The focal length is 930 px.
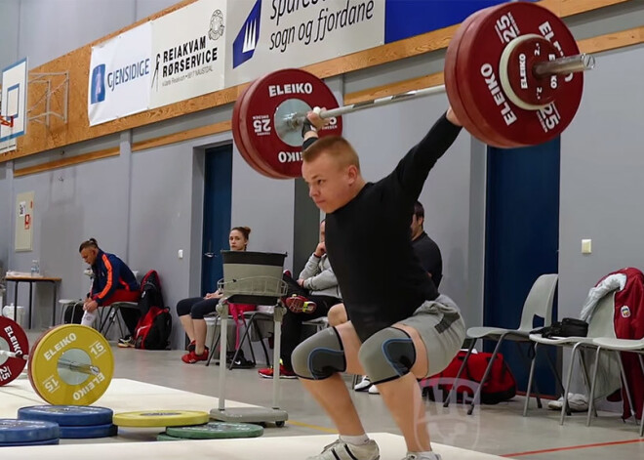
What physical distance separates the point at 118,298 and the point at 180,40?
9.08 ft

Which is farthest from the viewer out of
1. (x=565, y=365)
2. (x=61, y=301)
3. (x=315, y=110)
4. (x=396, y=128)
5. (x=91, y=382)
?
(x=61, y=301)

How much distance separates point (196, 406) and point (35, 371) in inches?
37.0

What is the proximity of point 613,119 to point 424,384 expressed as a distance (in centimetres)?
200

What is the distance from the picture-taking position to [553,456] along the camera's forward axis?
13.0ft

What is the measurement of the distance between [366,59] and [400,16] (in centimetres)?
49

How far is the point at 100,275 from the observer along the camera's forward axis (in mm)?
9742

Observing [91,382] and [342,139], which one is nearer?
[342,139]

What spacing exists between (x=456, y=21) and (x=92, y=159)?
6.45 m

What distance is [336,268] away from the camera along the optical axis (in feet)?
10.2

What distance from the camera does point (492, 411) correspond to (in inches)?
213

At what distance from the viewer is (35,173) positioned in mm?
13391

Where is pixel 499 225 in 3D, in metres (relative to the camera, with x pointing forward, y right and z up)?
(6.55, 1.25, 0.03)

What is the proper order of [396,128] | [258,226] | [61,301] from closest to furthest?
[396,128]
[258,226]
[61,301]

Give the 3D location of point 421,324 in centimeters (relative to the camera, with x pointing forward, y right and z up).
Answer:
(291, 31, -30)

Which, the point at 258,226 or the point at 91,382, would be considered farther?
the point at 258,226

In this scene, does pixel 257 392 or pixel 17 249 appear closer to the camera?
pixel 257 392

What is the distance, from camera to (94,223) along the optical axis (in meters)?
11.6

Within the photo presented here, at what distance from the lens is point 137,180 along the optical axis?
10695 millimetres

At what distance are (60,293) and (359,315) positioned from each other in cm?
990

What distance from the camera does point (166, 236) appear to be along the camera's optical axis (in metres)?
9.98

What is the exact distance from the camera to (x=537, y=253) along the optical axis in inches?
248

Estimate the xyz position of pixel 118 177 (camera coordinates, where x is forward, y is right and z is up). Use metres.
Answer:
(11.08, -2.43, 0.63)
